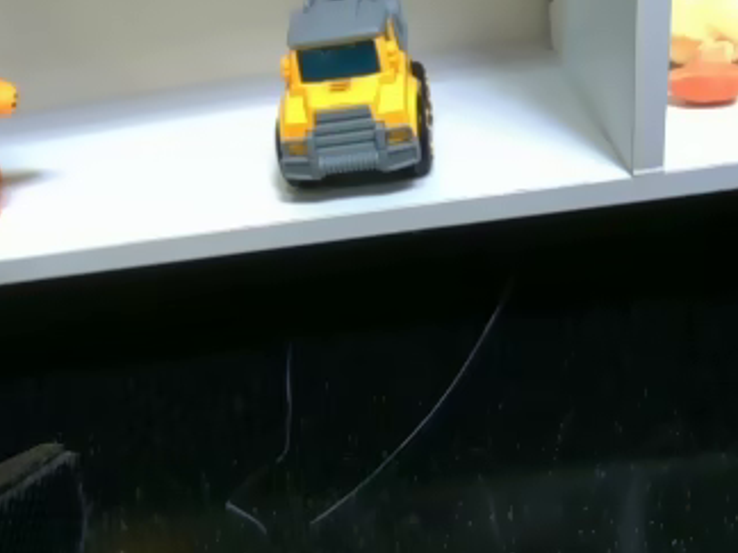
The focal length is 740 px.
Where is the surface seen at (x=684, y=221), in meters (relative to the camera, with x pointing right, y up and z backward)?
(0.183, 0.032, -0.421)

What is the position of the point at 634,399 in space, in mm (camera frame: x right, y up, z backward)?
(114, -53, -312)

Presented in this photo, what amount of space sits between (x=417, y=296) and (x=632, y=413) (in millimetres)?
137

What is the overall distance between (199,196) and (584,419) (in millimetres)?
193

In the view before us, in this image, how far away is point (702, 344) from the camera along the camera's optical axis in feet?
1.09

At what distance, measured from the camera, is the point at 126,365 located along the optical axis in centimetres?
39.5

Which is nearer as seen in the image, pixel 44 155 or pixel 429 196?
pixel 429 196

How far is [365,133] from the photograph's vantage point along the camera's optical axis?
11.27 inches

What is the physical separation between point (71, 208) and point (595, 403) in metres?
0.25

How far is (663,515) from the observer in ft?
0.86

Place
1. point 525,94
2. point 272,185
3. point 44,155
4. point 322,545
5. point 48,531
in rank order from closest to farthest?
point 48,531, point 322,545, point 272,185, point 525,94, point 44,155

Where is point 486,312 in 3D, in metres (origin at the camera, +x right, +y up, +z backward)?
(0.061, -0.019, -0.381)

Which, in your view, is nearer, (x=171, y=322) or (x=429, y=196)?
(x=429, y=196)

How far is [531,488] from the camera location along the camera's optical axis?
28.2 cm

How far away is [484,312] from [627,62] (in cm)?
15.2

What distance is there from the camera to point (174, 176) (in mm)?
357

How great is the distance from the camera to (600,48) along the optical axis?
0.31m

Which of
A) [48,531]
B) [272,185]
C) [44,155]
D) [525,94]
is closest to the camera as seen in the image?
[48,531]

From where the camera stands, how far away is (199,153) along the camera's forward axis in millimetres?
378

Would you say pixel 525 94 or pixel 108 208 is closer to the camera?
pixel 108 208

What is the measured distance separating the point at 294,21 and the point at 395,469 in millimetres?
186

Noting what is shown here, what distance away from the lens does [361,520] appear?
0.28 meters

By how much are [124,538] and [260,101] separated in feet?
0.81
